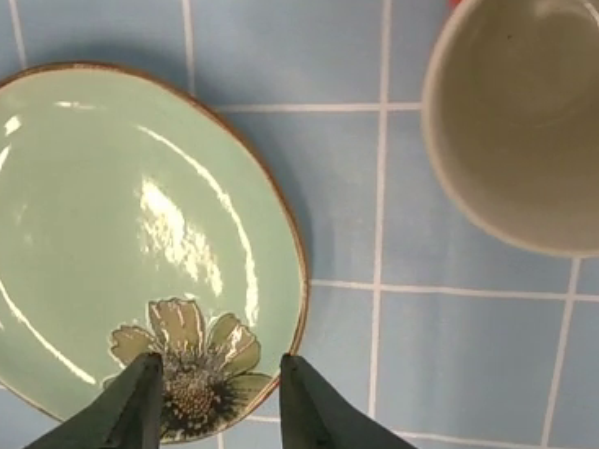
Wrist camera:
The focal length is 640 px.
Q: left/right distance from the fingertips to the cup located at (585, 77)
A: Best guess: 13.1 cm right.
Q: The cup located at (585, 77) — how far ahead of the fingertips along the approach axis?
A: Around 12.2 cm forward.
